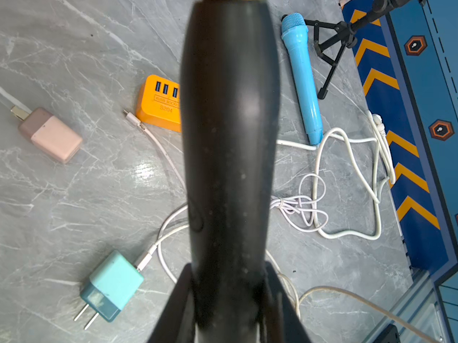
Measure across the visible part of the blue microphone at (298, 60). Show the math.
True span ≈ 23.3 cm
Edge pixels: (291, 14), (312, 145)
Span in pixels = √((312 - 291)² + (145 - 14)²) = 133 px
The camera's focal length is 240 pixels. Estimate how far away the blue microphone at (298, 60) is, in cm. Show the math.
Depth = focal length · true span / span in pixels = 240 · 23.3 / 133 = 42.0 cm
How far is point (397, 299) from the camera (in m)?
0.522
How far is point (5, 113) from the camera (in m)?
0.238
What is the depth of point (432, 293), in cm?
59.6
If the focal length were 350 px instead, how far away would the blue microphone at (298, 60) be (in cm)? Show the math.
Depth = focal length · true span / span in pixels = 350 · 23.3 / 133 = 61.3 cm
